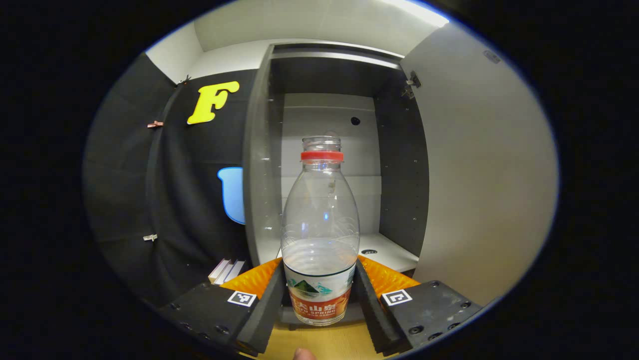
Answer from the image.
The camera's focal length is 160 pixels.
How far off is the surface at (433, 107) from whoever took this picture?
Answer: Its depth is about 0.233 m.
So how far away from us is the surface at (244, 294) in this picture?
Answer: I'd estimate 0.064 m.
Can you tell me which is farther away, the surface at (201, 239) or the surface at (420, 128)?
Answer: The surface at (201, 239).
how much farther is the surface at (333, 129) compared to the surface at (411, 263)
Answer: Close to 0.253 m.
the depth at the surface at (263, 90)?
Answer: About 0.263 m.
